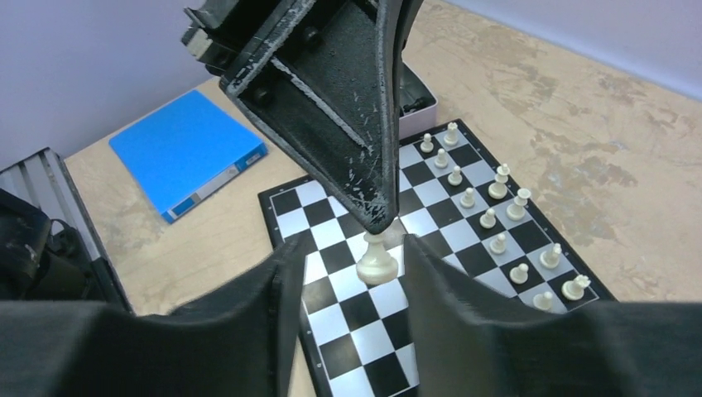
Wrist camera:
Operator: how far do I still have to push forward to be even with the board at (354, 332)
Tell me briefly.
Robot: 34 millimetres.
